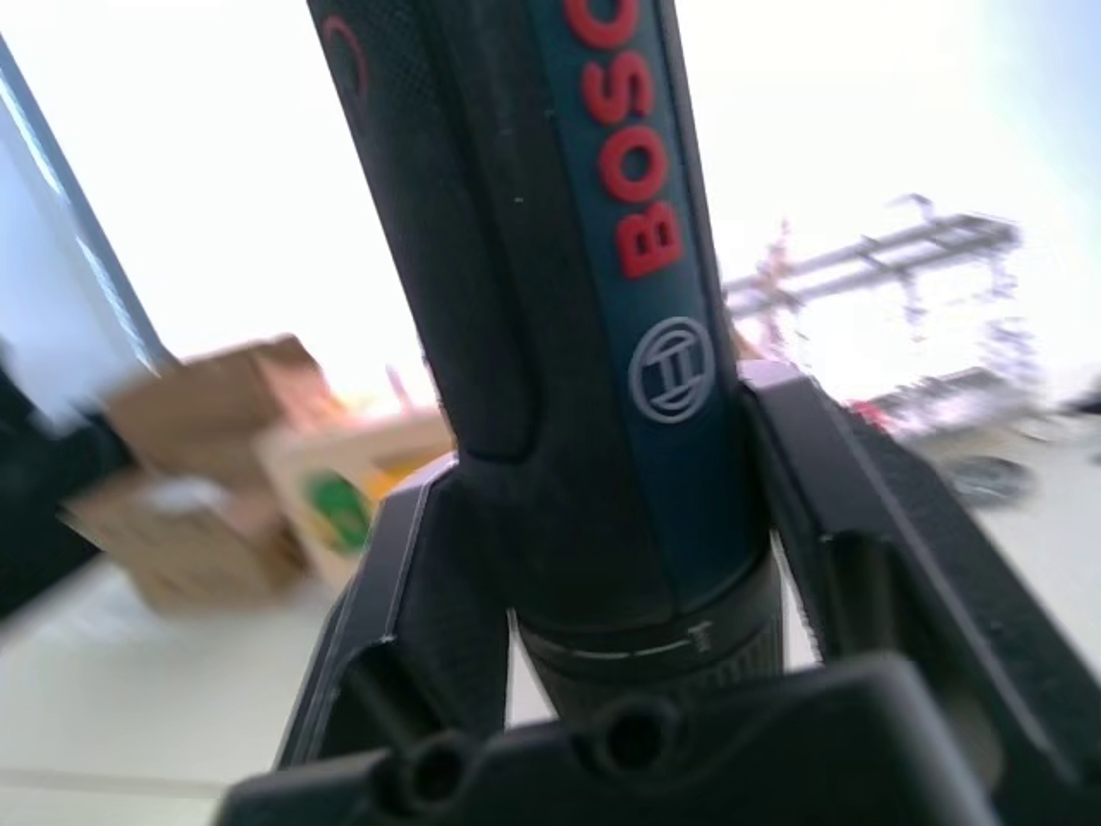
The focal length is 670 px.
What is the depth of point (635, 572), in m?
0.07
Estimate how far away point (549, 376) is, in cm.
6.5
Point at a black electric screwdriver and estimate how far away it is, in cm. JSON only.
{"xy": [525, 136], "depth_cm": 5.7}
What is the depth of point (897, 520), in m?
0.06
